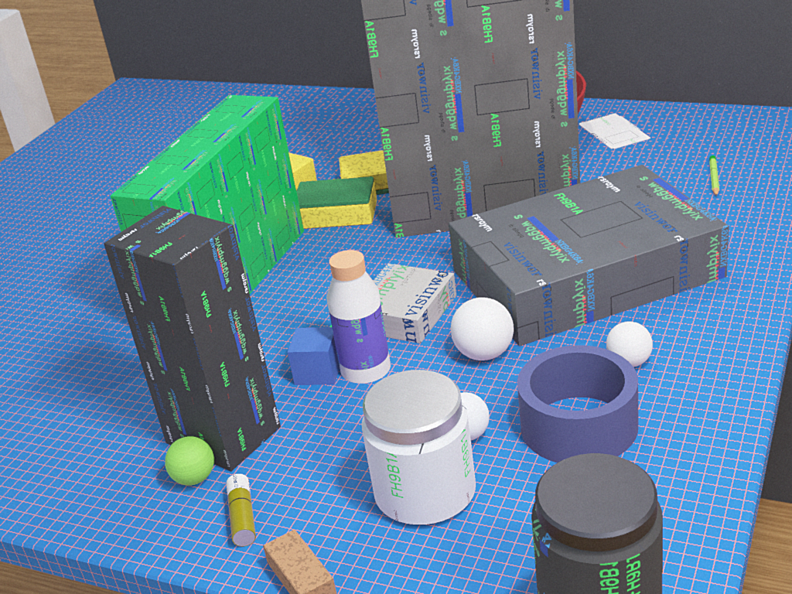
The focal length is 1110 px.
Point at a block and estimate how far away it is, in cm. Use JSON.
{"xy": [313, 356], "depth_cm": 99.8}
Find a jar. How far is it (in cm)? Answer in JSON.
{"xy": [418, 447], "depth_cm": 80.5}
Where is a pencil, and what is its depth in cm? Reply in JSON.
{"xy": [714, 175], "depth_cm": 123.5}
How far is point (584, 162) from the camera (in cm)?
131.4
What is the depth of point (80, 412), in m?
1.03
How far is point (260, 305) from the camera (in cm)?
114.1
